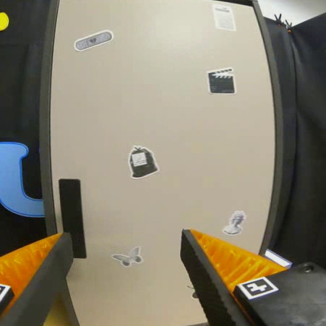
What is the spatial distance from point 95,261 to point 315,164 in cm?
99.7

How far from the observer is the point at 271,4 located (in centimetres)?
97.5

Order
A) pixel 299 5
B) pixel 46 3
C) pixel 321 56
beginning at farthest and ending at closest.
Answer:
pixel 299 5, pixel 321 56, pixel 46 3

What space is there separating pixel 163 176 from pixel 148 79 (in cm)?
17.9

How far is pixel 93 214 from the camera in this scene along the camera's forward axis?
360 mm

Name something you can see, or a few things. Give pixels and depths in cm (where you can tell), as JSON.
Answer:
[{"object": "tall beige shoe cabinet", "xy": [157, 153], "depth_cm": 36.9}, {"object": "black vertical handle", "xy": [71, 217]}]

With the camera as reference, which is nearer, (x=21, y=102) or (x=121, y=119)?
(x=121, y=119)

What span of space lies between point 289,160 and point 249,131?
2.502ft

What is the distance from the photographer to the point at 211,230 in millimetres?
408

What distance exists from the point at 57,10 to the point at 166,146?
335 mm

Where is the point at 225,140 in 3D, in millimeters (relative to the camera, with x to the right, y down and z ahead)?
(107, -41, 389)

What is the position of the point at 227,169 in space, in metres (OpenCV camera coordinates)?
(0.110, 0.015, 0.397)

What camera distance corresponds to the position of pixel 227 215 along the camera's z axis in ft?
1.346

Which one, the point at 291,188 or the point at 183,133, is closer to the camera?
the point at 183,133

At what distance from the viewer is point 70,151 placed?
0.337m

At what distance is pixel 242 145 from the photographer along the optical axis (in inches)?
15.60

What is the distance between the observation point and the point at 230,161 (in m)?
0.396

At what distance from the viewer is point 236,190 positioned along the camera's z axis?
40.7 centimetres
